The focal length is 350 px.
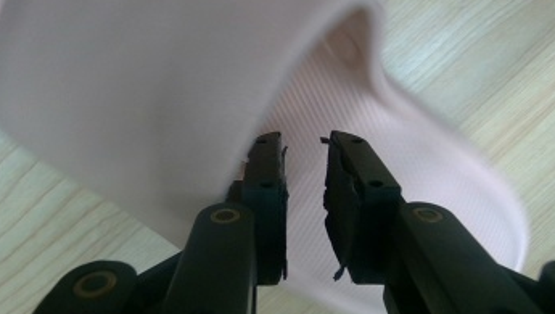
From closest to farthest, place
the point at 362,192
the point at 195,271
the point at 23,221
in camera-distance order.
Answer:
the point at 195,271 < the point at 362,192 < the point at 23,221

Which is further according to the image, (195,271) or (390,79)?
(390,79)

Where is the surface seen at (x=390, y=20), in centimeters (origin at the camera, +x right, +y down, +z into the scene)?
(4.9, -5.9, 15.2)

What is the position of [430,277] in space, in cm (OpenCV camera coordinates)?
(2.7, 2.1, 6.0)

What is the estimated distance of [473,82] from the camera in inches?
6.35

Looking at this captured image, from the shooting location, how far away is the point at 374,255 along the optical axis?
0.278ft

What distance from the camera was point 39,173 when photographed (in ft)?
0.46

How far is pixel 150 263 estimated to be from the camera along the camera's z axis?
5.84 inches

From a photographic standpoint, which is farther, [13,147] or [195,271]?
[13,147]

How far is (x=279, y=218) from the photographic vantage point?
3.30 inches

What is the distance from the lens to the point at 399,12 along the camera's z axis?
0.15 metres

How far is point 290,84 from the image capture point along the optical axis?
0.14 meters

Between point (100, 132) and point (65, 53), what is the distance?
2.9cm

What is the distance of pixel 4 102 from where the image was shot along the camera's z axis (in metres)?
0.13

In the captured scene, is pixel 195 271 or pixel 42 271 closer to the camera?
pixel 195 271

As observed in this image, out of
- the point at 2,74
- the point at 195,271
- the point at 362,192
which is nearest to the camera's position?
the point at 195,271

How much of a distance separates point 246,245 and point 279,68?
0.09 metres

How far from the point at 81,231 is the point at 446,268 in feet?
0.46

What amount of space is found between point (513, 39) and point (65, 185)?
0.21 m

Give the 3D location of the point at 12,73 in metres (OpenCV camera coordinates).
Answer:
(-0.090, -0.028, 0.120)

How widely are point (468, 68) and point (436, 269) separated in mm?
132

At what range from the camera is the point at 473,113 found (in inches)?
6.44

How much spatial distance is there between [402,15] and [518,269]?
0.474 feet
